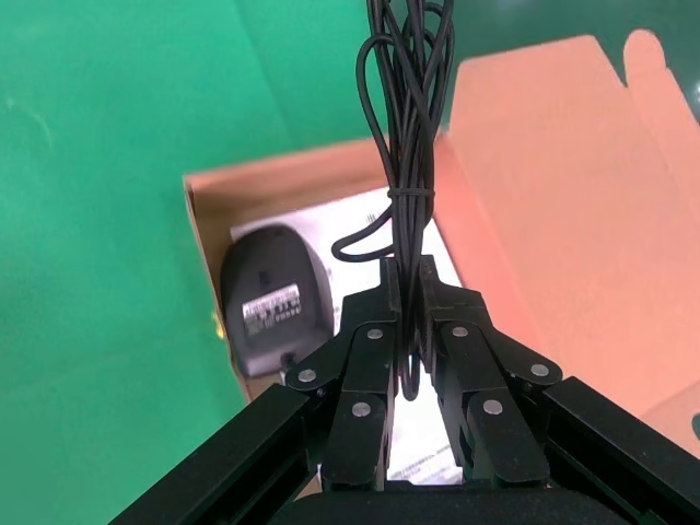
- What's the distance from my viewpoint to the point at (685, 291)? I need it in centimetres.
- It's about 34.2 centimetres away.
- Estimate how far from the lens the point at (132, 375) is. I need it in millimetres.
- The depth is 288 millimetres.
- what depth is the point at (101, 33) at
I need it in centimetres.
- Around 34.5 centimetres.
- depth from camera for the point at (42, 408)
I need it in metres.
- It's roughly 0.270 metres from the lens.
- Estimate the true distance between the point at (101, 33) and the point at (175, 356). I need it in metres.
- The distance is about 0.233 metres.
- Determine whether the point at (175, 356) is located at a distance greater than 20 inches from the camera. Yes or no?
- no
